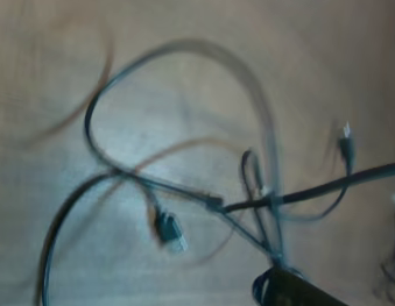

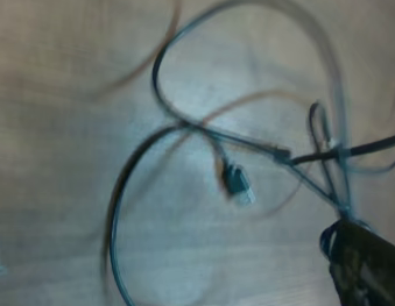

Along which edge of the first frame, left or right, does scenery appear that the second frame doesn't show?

right

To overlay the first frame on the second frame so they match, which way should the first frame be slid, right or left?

right

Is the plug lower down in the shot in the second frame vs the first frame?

no

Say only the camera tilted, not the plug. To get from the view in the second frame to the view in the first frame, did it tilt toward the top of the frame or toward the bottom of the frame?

toward the top of the frame

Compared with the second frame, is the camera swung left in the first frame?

no

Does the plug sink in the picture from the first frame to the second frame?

no

